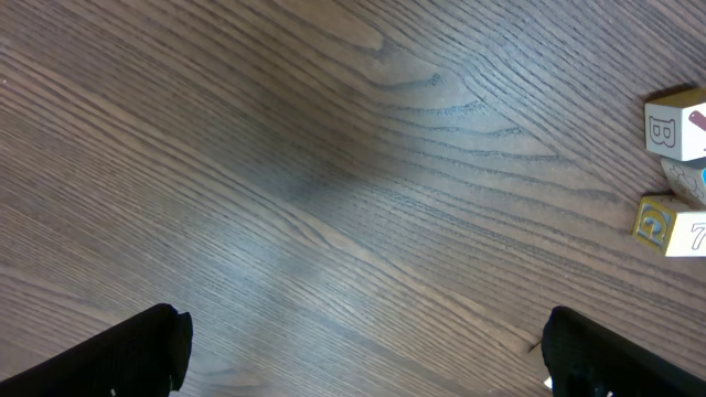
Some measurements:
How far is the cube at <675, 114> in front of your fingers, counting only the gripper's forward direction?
~4.9 inches
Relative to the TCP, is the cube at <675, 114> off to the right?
yes
